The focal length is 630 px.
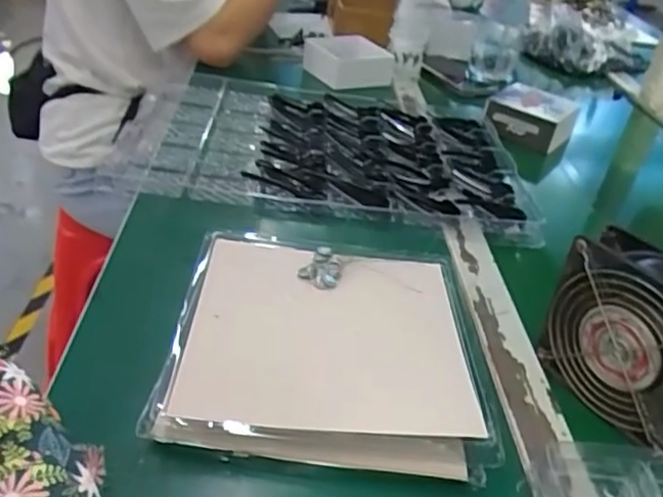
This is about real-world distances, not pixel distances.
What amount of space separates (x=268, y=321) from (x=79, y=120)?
781 millimetres

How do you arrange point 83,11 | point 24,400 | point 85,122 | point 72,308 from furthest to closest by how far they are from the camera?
point 72,308 > point 85,122 > point 83,11 > point 24,400

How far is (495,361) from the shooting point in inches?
19.07

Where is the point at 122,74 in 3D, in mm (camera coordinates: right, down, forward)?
(-337, -281, 1018)

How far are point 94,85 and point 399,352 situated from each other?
0.815 meters

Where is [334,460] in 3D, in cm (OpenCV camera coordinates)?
(0.1, 12.3, 36.6)

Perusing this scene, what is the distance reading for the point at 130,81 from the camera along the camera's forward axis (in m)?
1.022

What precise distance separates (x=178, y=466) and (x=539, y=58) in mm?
1291

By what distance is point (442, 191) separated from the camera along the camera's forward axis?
700 millimetres

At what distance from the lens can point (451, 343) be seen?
44.5 cm

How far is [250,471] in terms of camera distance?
37.4 centimetres

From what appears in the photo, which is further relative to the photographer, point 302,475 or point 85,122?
point 85,122

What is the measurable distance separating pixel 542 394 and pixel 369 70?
68.2 centimetres

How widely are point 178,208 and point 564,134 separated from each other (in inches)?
22.68

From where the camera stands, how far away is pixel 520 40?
1470 millimetres

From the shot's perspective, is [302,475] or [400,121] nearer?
[302,475]

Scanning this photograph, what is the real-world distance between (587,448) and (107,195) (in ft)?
2.916

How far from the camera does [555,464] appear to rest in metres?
0.365

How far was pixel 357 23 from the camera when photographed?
124.2 centimetres

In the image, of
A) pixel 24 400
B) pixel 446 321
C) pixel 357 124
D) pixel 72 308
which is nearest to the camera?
pixel 24 400

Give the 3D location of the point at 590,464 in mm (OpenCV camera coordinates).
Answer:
(153, 128, 373)

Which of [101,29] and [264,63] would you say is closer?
[101,29]

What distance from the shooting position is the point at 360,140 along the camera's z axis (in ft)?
2.570
